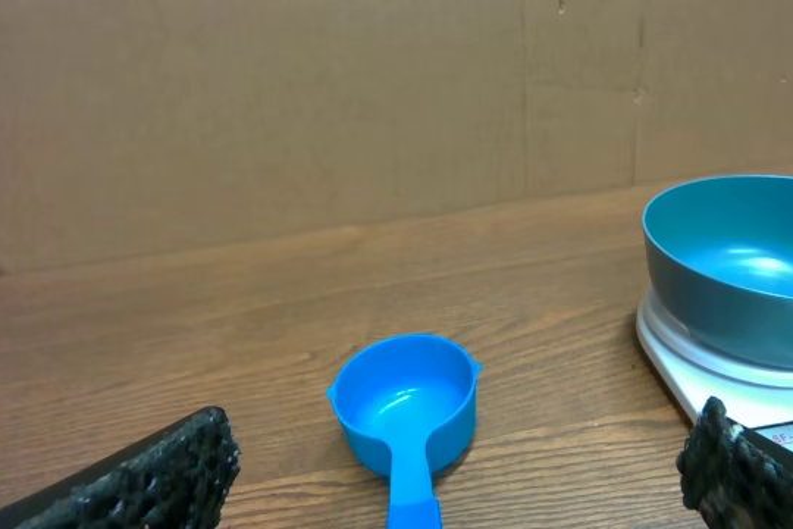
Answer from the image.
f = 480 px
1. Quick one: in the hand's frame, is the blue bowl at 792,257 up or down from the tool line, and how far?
Move the gripper 3.2 inches down.
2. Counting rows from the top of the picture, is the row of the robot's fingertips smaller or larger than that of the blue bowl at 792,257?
The row number is larger for the robot's fingertips.
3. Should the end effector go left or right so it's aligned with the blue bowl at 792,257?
From what I can see, right.
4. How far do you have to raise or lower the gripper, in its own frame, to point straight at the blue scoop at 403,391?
Move the gripper 6.0 inches down.
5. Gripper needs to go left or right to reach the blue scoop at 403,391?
Left for the blue scoop at 403,391.
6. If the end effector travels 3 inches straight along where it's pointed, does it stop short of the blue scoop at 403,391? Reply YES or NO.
YES
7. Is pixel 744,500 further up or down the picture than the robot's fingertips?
In the picture, pixel 744,500 appears further down.
